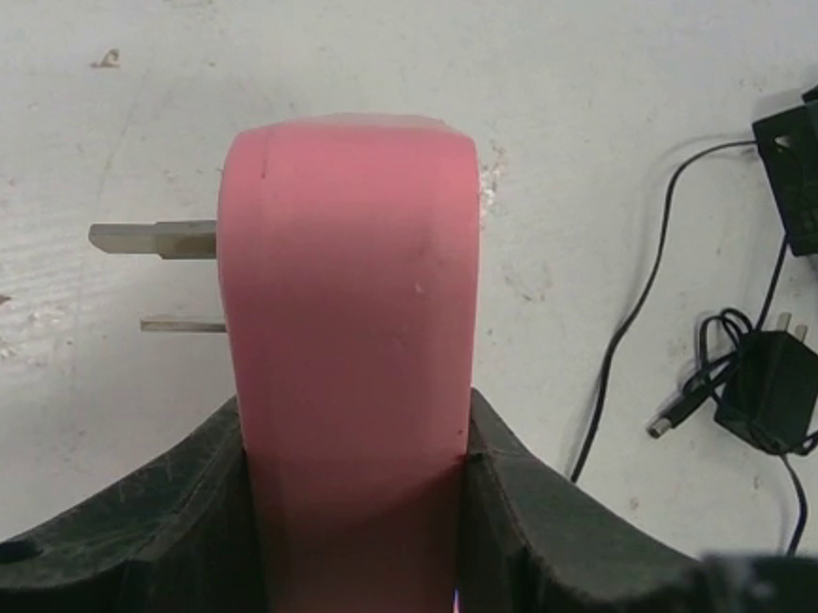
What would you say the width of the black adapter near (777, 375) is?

~4.5 centimetres

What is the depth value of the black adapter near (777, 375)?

~37.5 centimetres

